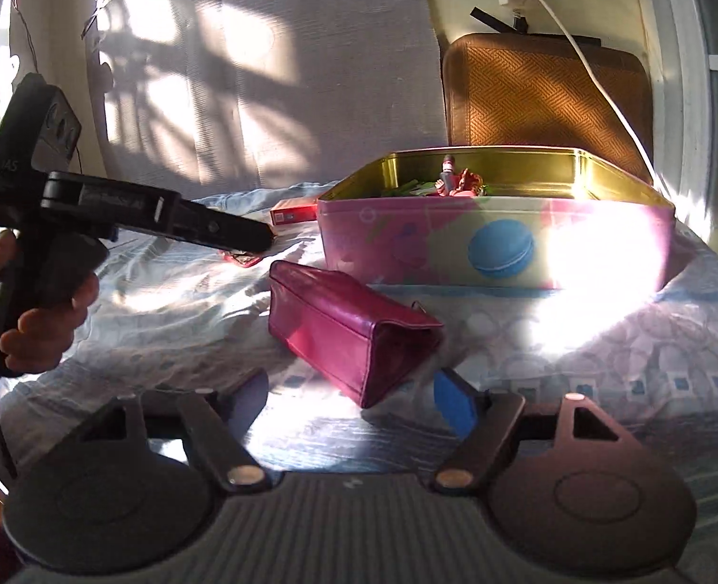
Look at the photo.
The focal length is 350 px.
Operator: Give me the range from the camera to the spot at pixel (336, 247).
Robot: 28.3cm
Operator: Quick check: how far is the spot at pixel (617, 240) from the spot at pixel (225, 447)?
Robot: 26.8cm
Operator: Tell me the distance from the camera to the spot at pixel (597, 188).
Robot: 38.1cm
